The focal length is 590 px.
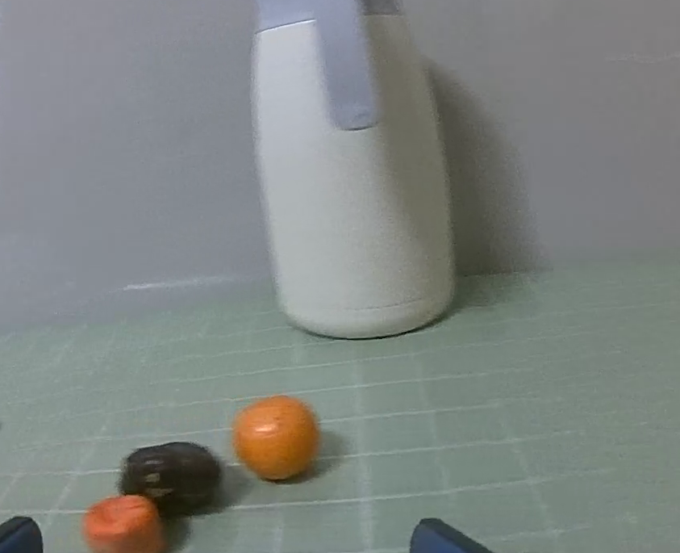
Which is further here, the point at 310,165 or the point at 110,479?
the point at 310,165

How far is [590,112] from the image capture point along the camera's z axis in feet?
1.543

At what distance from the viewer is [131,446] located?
0.293m

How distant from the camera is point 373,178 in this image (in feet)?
1.182

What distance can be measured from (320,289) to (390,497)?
0.575 ft

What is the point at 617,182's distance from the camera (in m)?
0.485

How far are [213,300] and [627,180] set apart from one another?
379 millimetres

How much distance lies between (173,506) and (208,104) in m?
0.347

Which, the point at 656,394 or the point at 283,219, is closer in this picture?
the point at 656,394

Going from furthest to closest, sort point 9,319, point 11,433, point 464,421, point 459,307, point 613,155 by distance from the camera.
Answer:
1. point 9,319
2. point 613,155
3. point 459,307
4. point 11,433
5. point 464,421

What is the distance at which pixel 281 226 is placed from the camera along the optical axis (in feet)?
1.294

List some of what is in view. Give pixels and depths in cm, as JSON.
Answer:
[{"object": "round orange", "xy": [274, 437], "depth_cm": 24.3}, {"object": "reddish-orange fruit", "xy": [123, 534], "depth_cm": 19.7}, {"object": "dark fruit", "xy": [172, 475], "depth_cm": 22.1}, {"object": "white jug", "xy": [353, 157], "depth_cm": 35.6}]

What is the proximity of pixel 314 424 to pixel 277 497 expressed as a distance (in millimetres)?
36

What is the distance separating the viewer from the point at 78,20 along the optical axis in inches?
17.80

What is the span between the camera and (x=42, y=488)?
0.259m

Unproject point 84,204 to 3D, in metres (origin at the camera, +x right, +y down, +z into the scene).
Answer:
(-0.222, -0.069, 0.497)

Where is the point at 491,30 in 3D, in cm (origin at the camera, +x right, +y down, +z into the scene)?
(12.9, -20.3, 45.5)

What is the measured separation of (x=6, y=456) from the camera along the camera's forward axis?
289 mm
